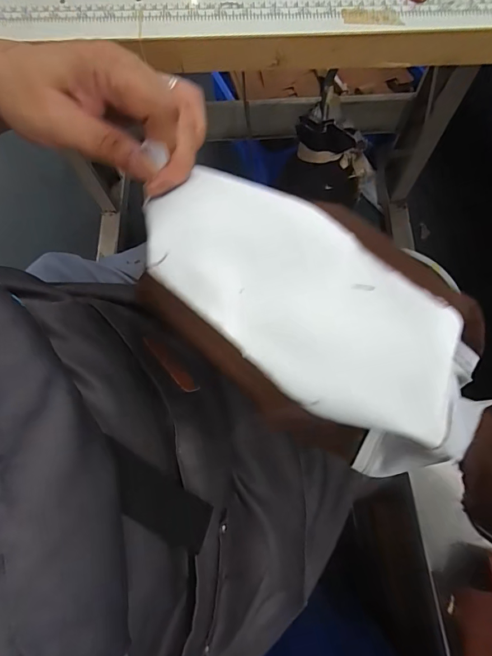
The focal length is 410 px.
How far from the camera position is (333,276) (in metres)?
0.226

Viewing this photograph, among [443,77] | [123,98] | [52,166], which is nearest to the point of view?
[123,98]

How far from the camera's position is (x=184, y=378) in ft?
1.190

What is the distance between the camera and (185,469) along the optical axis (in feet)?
1.010

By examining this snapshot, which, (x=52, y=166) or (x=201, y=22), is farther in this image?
(x=52, y=166)

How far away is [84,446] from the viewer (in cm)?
20.7

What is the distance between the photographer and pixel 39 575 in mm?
164

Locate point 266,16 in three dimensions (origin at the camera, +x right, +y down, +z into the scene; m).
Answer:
(0.019, -0.282, 0.348)

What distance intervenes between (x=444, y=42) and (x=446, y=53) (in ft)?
0.036

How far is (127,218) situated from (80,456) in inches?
42.86

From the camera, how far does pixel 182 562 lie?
12.31 inches

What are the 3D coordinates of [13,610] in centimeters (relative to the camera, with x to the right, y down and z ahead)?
(-8.4, 10.2, 15.4)

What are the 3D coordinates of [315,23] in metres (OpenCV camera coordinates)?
(0.062, -0.272, 0.342)

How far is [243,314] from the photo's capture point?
0.232m

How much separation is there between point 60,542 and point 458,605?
16.63 inches

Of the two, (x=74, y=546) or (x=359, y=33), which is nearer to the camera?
(x=74, y=546)

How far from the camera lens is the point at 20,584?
0.159 m

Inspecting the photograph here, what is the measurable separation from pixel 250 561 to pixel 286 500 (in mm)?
57

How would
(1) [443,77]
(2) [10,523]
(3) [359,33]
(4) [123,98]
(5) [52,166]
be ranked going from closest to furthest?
(2) [10,523]
(4) [123,98]
(3) [359,33]
(1) [443,77]
(5) [52,166]

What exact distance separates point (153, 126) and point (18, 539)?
200mm

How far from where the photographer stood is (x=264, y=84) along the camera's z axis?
959 mm

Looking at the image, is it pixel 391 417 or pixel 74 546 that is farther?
pixel 391 417

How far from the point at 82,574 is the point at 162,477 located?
10.5 cm
